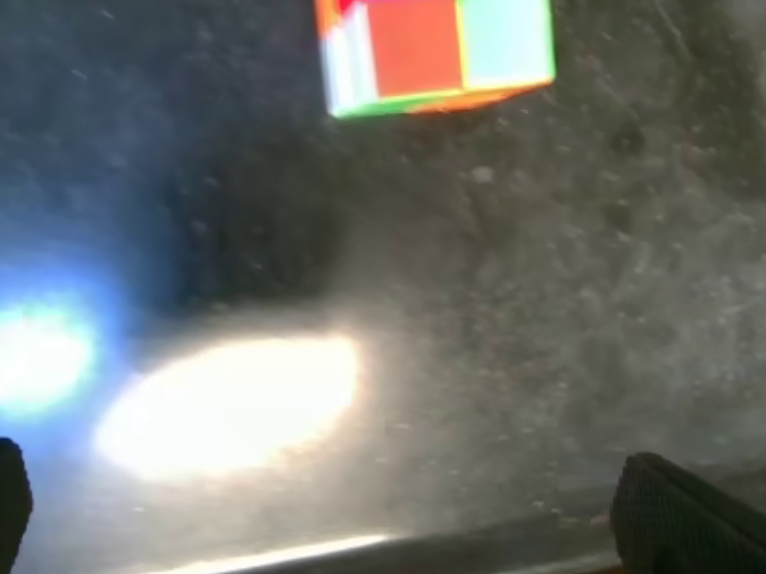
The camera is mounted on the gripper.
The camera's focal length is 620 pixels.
- what is distance of the coloured cube at (436, 17) to the camera
- Approximately 153 millimetres.
- In the wrist camera image, what side-to-side and up-down translation aligns the tool tip with the coloured cube at (436, 17)?
- It needs 27 millimetres right and 56 millimetres up.
